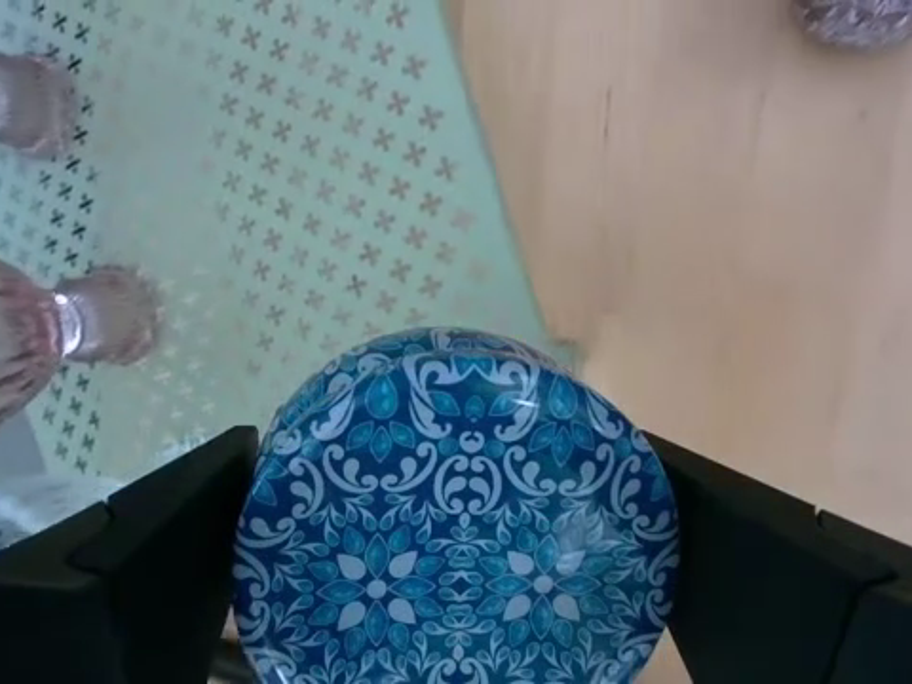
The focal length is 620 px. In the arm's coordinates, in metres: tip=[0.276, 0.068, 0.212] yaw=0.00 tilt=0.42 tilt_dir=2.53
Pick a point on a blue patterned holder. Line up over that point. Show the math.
Blue patterned holder: pixel (460, 456)
Where the gripper would land: (436, 455)
Error right in the image ~ 0.010 m
Error up in the image ~ 0.008 m
Image right, in the arm's axes = (cos(yaw), sin(yaw)) = (cos(0.00), sin(0.00)) = (1.000, 0.000)
Image up, in the arm's axes = (-sin(yaw), cos(yaw)) = (0.000, 1.000)
Move = error right * image right + error up * image up = 0.010 * (1.000, 0.000) + 0.008 * (0.000, 1.000) = (0.010, 0.008) m
Target = tip + move = (0.276, 0.068) + (0.010, 0.008) = (0.286, 0.076) m
Length of the move = sqrt(0.010**2 + 0.008**2) = 0.013 m
Lined up before moving (within 0.02 m)? 0.013 < 0.02, so yes
